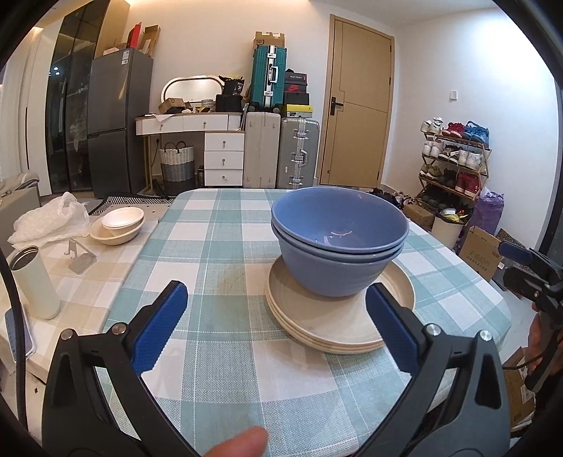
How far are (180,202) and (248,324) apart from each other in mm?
525

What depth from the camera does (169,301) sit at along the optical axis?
0.297 ft

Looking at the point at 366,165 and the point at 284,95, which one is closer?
the point at 284,95

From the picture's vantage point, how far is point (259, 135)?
2.199 meters

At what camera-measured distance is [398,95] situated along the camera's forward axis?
262.7 centimetres

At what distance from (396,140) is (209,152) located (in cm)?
280.7

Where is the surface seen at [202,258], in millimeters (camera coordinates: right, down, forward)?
(-145, 79, 416)

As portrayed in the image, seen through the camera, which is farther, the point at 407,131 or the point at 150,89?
the point at 407,131

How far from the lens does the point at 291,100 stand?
222.4 centimetres

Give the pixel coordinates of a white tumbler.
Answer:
(33,281)

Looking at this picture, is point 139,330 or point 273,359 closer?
point 139,330

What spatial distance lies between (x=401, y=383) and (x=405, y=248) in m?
0.415

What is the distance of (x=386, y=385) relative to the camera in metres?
0.185

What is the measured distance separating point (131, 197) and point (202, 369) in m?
2.278

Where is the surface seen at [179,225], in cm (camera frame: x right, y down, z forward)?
(-24.9, 1.7, 53.0)

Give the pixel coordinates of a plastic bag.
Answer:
(49, 221)

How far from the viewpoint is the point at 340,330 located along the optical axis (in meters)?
0.271

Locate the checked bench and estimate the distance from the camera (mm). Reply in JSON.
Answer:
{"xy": [225, 345], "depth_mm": 243}

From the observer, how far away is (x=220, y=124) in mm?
2084

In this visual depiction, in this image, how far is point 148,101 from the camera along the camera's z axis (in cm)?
201.7
